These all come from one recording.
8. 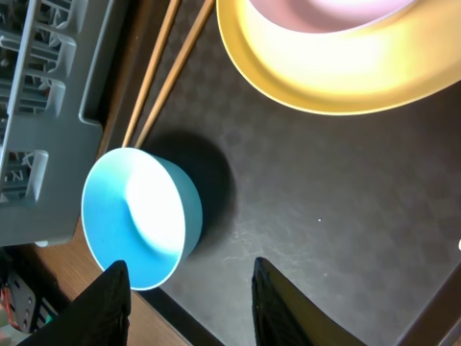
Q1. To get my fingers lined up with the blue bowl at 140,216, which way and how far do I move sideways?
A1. Left 4.6 centimetres.

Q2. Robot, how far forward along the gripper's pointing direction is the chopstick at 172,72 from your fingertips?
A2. 23.0 centimetres.

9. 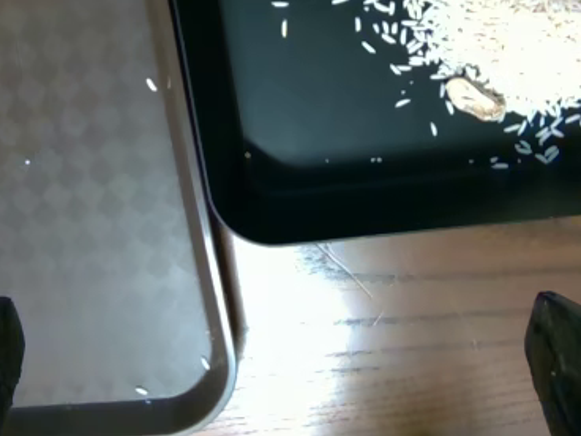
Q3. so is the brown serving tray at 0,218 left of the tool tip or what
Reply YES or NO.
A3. YES.

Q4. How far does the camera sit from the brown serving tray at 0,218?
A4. 26.9 centimetres.

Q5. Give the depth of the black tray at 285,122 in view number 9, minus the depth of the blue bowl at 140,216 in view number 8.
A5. -8.3 centimetres.

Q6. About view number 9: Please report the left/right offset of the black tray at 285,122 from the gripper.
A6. Right 0.9 centimetres.

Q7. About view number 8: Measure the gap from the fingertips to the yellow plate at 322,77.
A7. 18.4 centimetres.

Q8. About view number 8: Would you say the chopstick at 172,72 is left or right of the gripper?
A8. Left.

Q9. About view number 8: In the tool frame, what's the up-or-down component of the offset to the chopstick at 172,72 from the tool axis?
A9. Up 3.5 centimetres.

